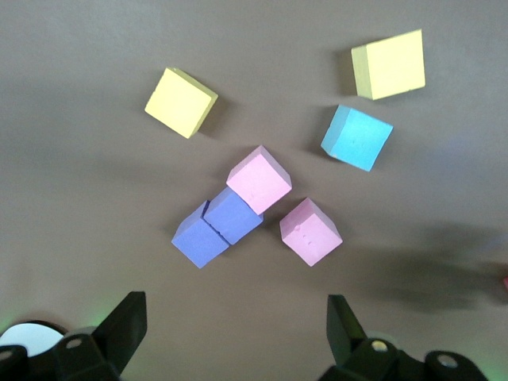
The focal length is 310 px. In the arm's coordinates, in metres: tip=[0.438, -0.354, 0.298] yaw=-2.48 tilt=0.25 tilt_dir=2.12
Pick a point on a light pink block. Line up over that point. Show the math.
Light pink block: at (258, 178)
Going straight down, the gripper lands at: (253, 179)
Error right in the image ≈ 0.006 m
Error up in the image ≈ 0.000 m
Image right, in the arm's axes = (cos(yaw), sin(yaw)) = (cos(-2.48), sin(-2.48)) = (-0.789, -0.614)
Image up, in the arm's axes = (-sin(yaw), cos(yaw)) = (0.614, -0.789)
Move = error right × image right + error up × image up = 0.006 × (-0.789, -0.614) + 0.000 × (0.614, -0.789) = (-0.005, -0.004) m
New position = tip + move = (0.438, -0.354) + (-0.005, -0.004) = (0.433, -0.358) m
Length of the move = √((-0.005)² + (-0.004)²) = 0.006 m
Already lined up (within 0.02 m)? 0.006 < 0.02, so yes
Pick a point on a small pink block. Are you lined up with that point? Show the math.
Small pink block: at (309, 232)
Going straight down, the gripper lands at: (253, 179)
Error right in the image ≈ 0.076 m
Error up in the image ≈ -0.078 m
Image right, in the arm's axes = (cos(yaw), sin(yaw)) = (cos(-2.48), sin(-2.48)) = (-0.789, -0.614)
Image up, in the arm's axes = (-sin(yaw), cos(yaw)) = (0.614, -0.789)
Move = error right × image right + error up × image up = 0.076 × (-0.789, -0.614) + (-0.078) × (0.614, -0.789) = (-0.108, 0.015) m
New position = tip + move = (0.438, -0.354) + (-0.108, 0.015) = (0.330, -0.339) m
Length of the move = √((-0.108)² + 0.015²) = 0.109 m
Lined up (within 0.02 m)? 0.109 ≥ 0.02, so no
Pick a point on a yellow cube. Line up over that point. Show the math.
Yellow cube: at (386, 65)
Going straight down, the gripper lands at: (253, 179)
Error right in the image ≈ 0.154 m
Error up in the image ≈ 0.134 m
Image right, in the arm's axes = (cos(yaw), sin(yaw)) = (cos(-2.48), sin(-2.48)) = (-0.789, -0.614)
Image up, in the arm's axes = (-sin(yaw), cos(yaw)) = (0.614, -0.789)
Move = error right × image right + error up × image up = 0.154 × (-0.789, -0.614) + 0.134 × (0.614, -0.789) = (-0.039, -0.200) m
New position = tip + move = (0.438, -0.354) + (-0.039, -0.200) = (0.399, -0.554) m
Length of the move = √((-0.039)² + (-0.200)²) = 0.204 m
Already lined up (within 0.02 m)? 0.204 ≥ 0.02, so no
